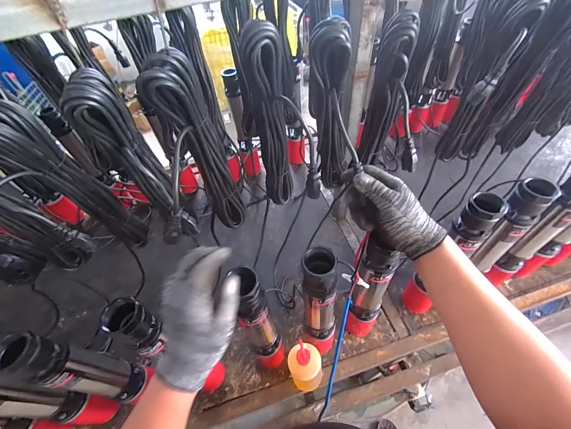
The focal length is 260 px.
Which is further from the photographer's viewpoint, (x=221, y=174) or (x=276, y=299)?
(x=276, y=299)

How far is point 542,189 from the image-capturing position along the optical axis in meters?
0.471

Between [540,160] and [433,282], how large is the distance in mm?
1223

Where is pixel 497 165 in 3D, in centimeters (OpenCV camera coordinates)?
(70.9, -16.4, 87.8)

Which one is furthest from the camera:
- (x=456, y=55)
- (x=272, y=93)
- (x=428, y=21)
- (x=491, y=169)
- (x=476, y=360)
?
(x=456, y=55)

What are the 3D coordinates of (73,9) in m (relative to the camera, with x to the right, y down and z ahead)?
(-0.250, -0.242, 0.309)

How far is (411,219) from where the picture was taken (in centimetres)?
35.1

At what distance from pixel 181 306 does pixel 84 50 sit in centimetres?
60.5

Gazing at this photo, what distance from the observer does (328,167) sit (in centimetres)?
57.0

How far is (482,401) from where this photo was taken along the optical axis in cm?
31.1

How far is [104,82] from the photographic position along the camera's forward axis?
34.3 cm

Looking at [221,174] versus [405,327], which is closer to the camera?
[221,174]

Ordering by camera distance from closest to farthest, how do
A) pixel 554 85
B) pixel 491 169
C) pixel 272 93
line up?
1. pixel 272 93
2. pixel 554 85
3. pixel 491 169

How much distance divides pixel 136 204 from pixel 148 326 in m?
0.873

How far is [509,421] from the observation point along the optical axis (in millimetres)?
285

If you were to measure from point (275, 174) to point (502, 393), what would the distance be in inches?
17.67

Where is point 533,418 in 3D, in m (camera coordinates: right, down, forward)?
(0.251, 0.206, 0.266)

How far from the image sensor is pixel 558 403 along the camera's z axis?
0.823ft

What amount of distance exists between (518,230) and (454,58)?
2.894ft

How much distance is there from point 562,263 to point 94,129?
1234 mm

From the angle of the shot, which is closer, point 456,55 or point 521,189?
point 521,189

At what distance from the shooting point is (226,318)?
1.064 feet

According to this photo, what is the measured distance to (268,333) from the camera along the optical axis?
57.1 centimetres
